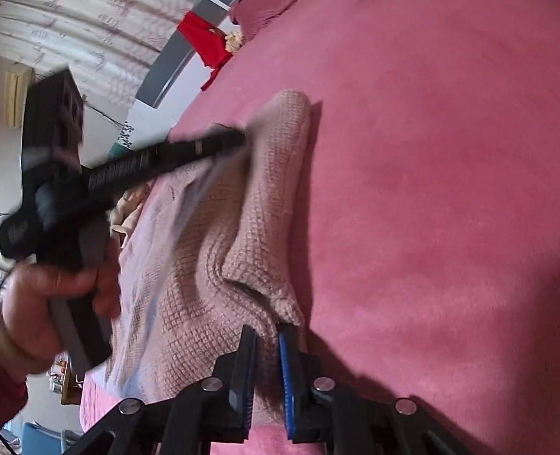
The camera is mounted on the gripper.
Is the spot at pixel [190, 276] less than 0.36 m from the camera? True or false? True.
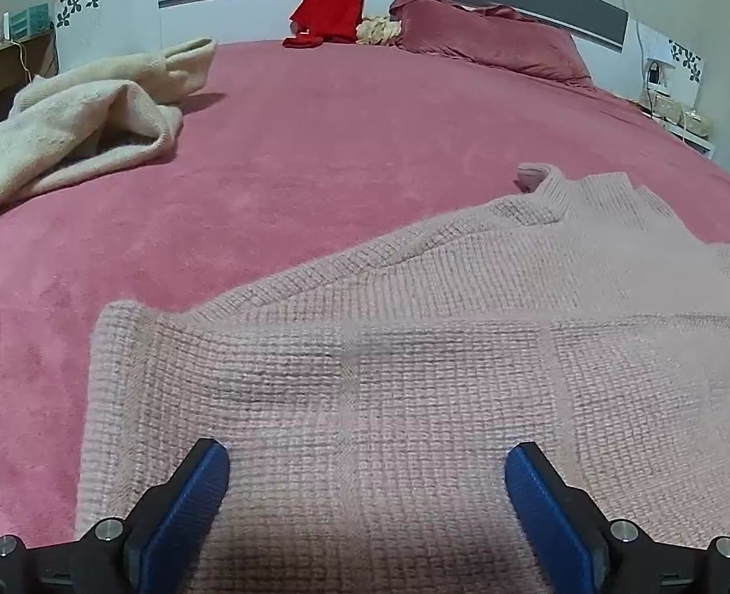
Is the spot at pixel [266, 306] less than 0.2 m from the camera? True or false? True.
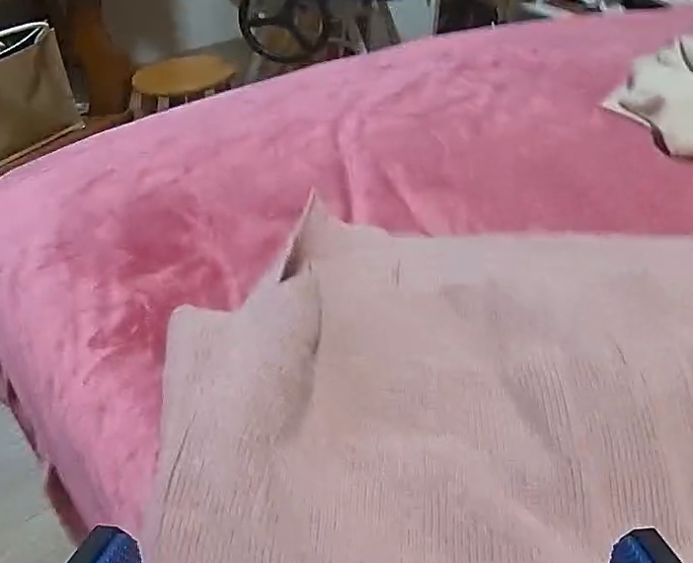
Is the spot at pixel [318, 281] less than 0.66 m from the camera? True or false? True.
